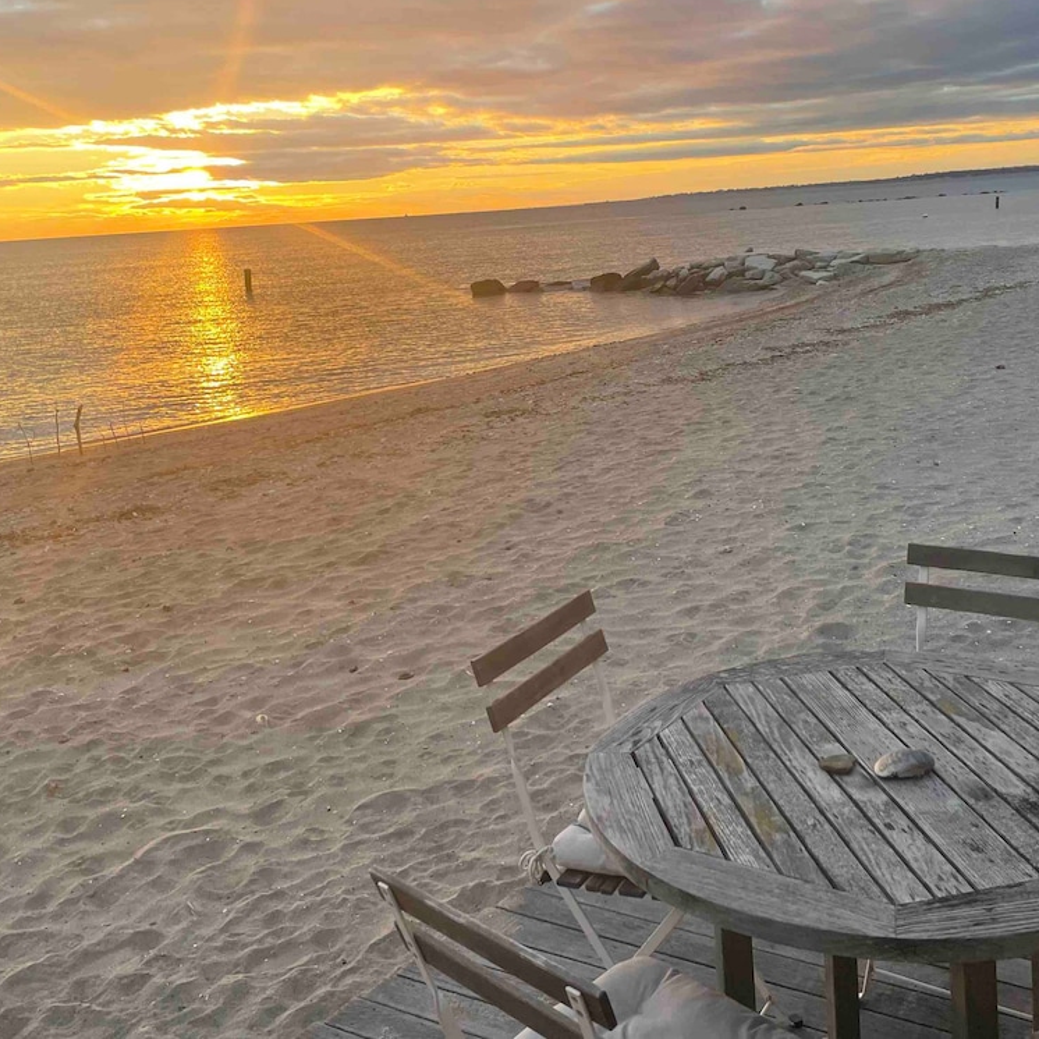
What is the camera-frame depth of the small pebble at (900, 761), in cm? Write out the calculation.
Edge pixels: (872, 765), (934, 763)
Real size parallel to the image plane: about 15.7 cm
Size in pixels = sqrt((934 - 872)^2 + (765 - 763)^2) = 62 px
Focal length: about 1070 px
Distance = focal length * real size / size in pixels = 1070 * 15.7 / 62 = 271.0 cm
